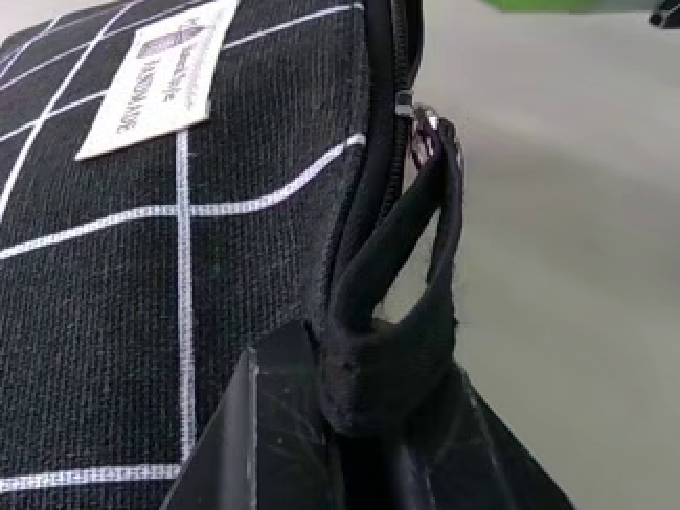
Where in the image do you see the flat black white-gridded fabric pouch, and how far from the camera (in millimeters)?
x=49, y=354, 120 millimetres
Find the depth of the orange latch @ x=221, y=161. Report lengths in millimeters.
I can't spot any orange latch.
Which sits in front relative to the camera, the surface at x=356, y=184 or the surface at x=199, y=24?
the surface at x=356, y=184
